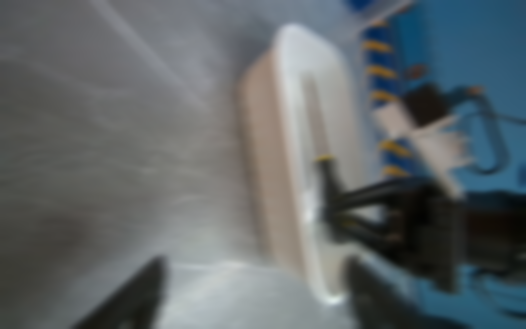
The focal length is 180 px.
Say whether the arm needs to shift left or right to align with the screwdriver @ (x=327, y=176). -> right
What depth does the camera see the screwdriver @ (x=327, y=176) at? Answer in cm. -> About 21.3 centimetres from the camera.
